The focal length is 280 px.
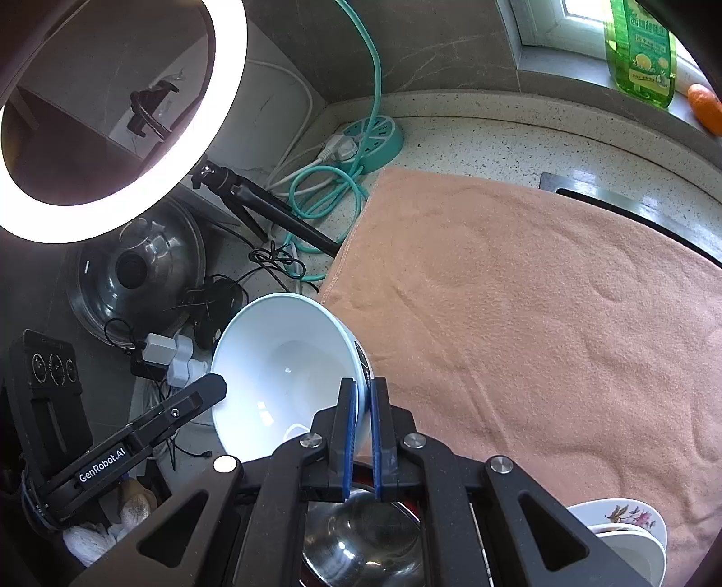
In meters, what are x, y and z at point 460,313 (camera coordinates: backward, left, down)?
(-0.217, -0.080, 0.000)

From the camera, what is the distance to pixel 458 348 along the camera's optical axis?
0.688 ft

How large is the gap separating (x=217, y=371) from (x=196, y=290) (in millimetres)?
353

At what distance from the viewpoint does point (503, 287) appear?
20.5cm

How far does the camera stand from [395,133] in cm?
33.8

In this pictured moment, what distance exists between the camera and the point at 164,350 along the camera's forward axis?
363 millimetres

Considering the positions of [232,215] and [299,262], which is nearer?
[299,262]

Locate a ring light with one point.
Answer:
(113, 203)

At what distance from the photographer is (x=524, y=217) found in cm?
21.3

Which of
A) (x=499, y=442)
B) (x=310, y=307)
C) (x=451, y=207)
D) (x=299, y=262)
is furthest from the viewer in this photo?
(x=299, y=262)

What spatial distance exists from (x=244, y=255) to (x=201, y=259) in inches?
4.12

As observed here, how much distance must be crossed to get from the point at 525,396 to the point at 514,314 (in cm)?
6.4

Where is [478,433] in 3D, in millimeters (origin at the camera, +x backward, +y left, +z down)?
(-184, -88, 91)

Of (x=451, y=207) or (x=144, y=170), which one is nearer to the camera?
(x=144, y=170)

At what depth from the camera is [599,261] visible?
0.552 feet

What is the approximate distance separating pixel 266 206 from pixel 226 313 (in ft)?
0.69

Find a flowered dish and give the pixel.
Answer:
(623, 519)

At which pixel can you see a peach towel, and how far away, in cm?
[519, 316], 19.3 cm

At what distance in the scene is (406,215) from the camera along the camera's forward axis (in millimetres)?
271

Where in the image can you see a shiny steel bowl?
[361, 542]

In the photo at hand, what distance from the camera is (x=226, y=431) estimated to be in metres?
0.15
